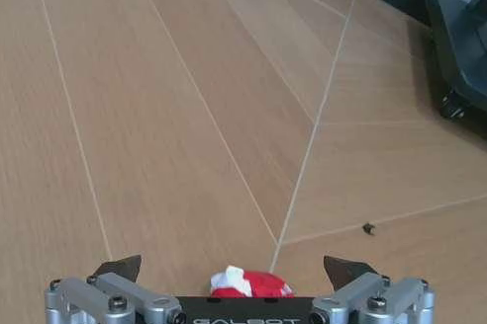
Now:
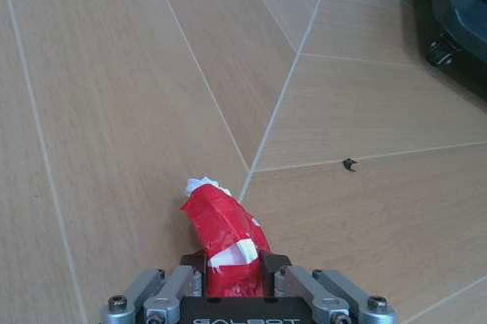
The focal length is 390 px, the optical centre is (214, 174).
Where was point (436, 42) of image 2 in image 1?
[447, 97]
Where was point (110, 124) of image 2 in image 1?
[157, 212]
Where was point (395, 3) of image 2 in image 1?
[405, 60]
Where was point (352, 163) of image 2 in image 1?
[371, 227]
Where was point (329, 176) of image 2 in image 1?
[350, 242]
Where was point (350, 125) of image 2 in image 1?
[368, 189]
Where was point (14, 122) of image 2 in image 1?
[81, 218]
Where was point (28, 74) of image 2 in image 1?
[89, 173]
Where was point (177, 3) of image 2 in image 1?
[206, 90]
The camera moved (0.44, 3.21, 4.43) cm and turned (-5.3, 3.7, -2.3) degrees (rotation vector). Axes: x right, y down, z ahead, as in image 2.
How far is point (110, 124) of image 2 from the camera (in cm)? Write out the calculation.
Match in image 1: (157, 212)
Lens distortion: small
Without the rotation = (157, 212) rotated by (5.3, -3.7, 2.3) degrees = (131, 173)
Shift in y = 173 - 124 = 49 px
Pixels from centre = 173 - 174 = -1 px
Depth = (focal length * move down - pixels from centre * move ahead) / shift = (390 * 3.21 - (-1) * 4.43) / 49 = (1251.9 - (-4.43)) / 49 = 1256.33 / 49 = 25.6 cm
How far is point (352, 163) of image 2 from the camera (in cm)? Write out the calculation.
Match in image 1: (371, 227)
Lens distortion: small
Without the rotation = (371, 227) rotated by (5.3, -3.7, 2.3) degrees = (340, 195)
Shift in y = 195 - 163 = 32 px
Pixels from centre = 195 - 174 = 21 px
Depth = (focal length * move down - pixels from centre * move ahead) / shift = (390 * 3.21 - 21 * 4.43) / 32 = (1251.9 - 93.03) / 32 = 1158.87 / 32 = 36.2 cm
